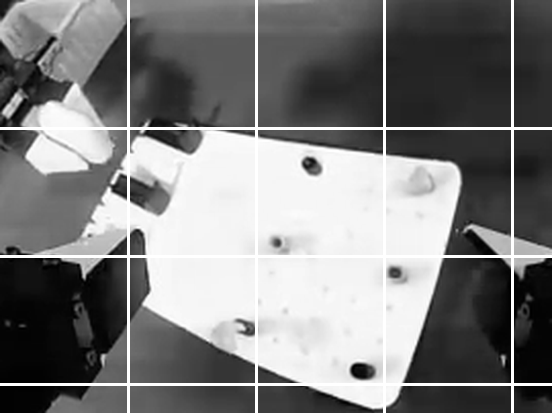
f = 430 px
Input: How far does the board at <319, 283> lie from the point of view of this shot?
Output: around 26.9 cm
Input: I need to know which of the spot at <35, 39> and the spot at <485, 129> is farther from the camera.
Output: the spot at <35, 39>
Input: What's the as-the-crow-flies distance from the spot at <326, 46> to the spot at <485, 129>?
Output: around 17.0 cm
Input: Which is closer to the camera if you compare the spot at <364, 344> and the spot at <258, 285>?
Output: the spot at <364, 344>
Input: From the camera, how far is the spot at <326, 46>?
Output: around 36.6 cm
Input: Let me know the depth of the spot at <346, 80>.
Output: around 33.8 cm
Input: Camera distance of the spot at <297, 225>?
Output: around 29.4 cm
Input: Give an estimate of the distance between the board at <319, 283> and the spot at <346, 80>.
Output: around 16.8 cm
